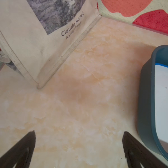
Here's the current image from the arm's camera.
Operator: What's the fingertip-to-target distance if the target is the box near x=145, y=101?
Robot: approximately 18.1 centimeters
